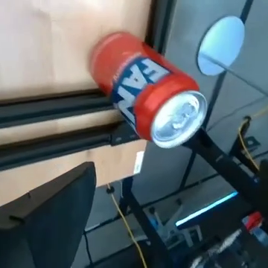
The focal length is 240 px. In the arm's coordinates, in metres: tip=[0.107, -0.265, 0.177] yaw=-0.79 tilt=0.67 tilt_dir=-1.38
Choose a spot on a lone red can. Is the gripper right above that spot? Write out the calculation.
Lone red can: at (147, 97)
Spot straight below the gripper: (52, 40)
Offset right in the picture ≈ 0.057 m
Offset up in the picture ≈ -0.040 m
Picture right, in the arm's axes = (cos(yaw), sin(yaw)) = (cos(-0.79), sin(-0.79)) = (0.704, -0.710)
Picture up, in the arm's axes = (-sin(yaw), cos(yaw)) = (0.710, 0.704)
Move = offset right · picture right + offset up · picture up = 0.057 · (0.704, -0.710) + (-0.040) · (0.710, 0.704) = (0.012, -0.069) m
New position = tip + move = (0.107, -0.265) + (0.012, -0.069) = (0.119, -0.334) m
Distance to move = √(0.012² + (-0.069)²) = 0.070 m
Lined up (within 0.02 m)? 0.070 ≥ 0.02, so no
